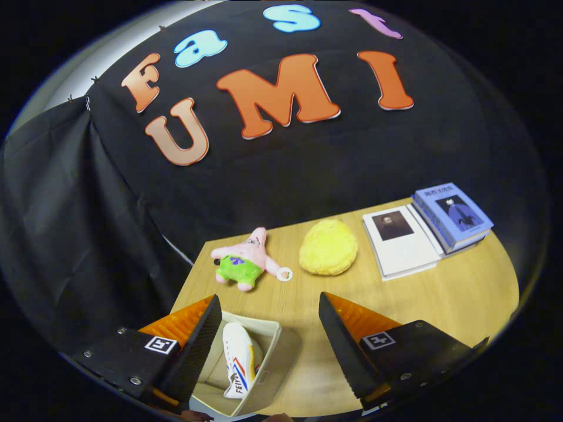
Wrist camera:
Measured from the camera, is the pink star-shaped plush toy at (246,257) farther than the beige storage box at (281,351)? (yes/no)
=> Yes
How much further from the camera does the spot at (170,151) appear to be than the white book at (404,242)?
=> About 26.4 centimetres
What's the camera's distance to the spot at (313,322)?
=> About 37.5 centimetres
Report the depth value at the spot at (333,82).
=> About 48.3 centimetres
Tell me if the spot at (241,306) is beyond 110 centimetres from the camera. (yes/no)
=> No
